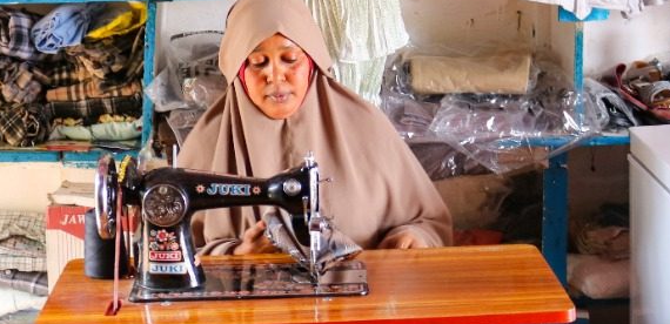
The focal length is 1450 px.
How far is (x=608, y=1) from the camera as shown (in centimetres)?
379

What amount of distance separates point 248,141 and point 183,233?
2.11 feet

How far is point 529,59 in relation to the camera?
4.06 metres

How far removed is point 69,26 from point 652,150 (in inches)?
64.5

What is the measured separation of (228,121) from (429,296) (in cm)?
91

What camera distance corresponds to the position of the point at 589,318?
4.67m

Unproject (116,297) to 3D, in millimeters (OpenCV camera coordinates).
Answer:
(-415, 258, 2735)

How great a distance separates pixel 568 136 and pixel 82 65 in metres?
1.37

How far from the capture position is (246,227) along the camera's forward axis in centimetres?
340

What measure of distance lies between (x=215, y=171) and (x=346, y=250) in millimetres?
613

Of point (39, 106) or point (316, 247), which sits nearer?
point (316, 247)

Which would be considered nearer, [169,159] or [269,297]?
[269,297]

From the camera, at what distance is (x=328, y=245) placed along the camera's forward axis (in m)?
2.87

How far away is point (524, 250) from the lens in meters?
3.01

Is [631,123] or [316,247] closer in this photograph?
[316,247]

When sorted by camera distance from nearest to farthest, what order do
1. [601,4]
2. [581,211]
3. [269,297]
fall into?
[269,297] → [601,4] → [581,211]

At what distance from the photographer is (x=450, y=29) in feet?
14.6

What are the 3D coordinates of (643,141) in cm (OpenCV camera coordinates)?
(77, -5, 366)

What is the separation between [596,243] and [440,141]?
2.04ft

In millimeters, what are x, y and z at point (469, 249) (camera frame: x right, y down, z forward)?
(279, 182, 3016)

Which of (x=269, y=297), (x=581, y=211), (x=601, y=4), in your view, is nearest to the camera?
(x=269, y=297)

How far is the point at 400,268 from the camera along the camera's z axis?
2917mm

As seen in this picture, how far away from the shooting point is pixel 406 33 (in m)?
3.96
